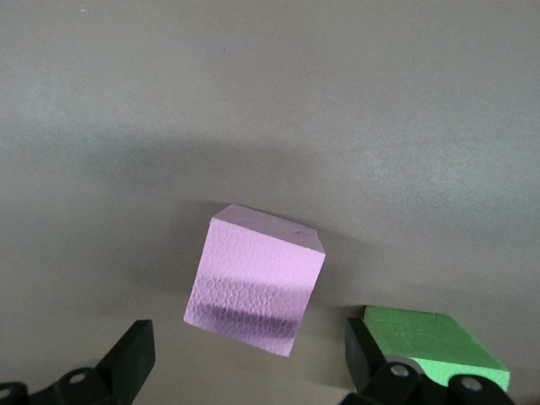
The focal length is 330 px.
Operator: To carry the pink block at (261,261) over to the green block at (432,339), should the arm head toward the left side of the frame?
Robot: no
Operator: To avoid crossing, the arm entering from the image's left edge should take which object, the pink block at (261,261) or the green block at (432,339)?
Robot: the pink block
